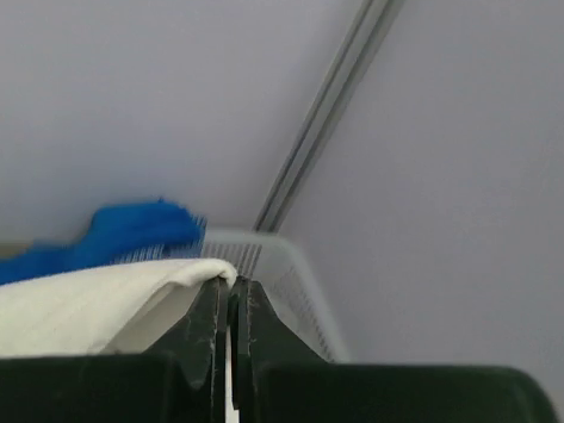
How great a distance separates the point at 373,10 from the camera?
54.1 cm

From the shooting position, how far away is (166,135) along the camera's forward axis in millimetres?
603

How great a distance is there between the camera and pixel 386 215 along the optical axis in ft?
1.806

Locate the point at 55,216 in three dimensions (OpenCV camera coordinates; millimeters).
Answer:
(-320, 6, 635)

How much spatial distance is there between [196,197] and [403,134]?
0.318 m

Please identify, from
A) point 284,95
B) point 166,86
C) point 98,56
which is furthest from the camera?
point 284,95

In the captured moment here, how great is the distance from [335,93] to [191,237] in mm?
260

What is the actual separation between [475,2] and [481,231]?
0.696 feet

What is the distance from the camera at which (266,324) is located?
0.329 ft

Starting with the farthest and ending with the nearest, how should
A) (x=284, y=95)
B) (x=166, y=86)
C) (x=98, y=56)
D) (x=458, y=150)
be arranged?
(x=284, y=95) → (x=166, y=86) → (x=98, y=56) → (x=458, y=150)

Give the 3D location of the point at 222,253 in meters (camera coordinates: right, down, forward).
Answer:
(-0.089, 0.062, 0.685)

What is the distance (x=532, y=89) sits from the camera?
40.4 centimetres

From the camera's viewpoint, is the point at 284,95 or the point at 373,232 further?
the point at 284,95

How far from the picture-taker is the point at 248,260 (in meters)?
0.710

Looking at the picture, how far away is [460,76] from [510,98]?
0.061 m

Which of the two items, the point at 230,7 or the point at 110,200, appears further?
the point at 110,200

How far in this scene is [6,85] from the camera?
0.488m

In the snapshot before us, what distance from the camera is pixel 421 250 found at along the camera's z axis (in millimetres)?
503

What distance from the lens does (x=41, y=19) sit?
1.497 feet

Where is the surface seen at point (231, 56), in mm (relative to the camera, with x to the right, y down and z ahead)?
(-60, -182, 555)

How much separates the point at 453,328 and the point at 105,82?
45.6 cm

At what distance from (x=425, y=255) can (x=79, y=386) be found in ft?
1.624

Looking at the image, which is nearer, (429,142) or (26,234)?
(429,142)
